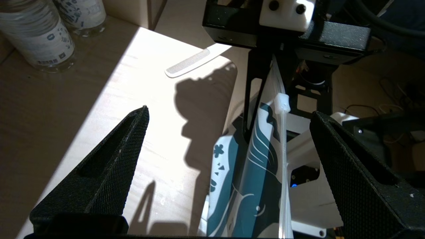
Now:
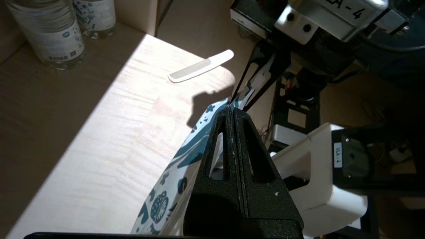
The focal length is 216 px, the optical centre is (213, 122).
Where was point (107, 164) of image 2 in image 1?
hidden
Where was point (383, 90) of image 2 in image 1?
[404, 65]
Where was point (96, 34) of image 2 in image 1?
[86, 32]
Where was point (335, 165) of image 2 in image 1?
hidden
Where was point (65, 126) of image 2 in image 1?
[61, 132]
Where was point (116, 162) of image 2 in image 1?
hidden
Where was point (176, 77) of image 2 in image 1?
[173, 72]
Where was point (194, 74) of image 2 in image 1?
[193, 67]
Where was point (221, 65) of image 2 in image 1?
[221, 54]
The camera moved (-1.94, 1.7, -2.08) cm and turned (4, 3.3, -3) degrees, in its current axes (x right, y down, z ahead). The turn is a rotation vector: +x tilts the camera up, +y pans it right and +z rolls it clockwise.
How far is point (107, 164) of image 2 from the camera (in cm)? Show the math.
Match in image 1: hidden, so can't triangulate
Depth by eye ≈ 30.7 cm
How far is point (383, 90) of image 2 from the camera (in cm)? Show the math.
Match in image 1: (404, 65)
Lens distortion: small
Without the rotation = (404, 65) rotated by (-4, -3.3, 3) degrees = (383, 92)
Disparity in y = 92 - 90 = 2 px, too small to triangulate
Depth by eye ≈ 177.1 cm
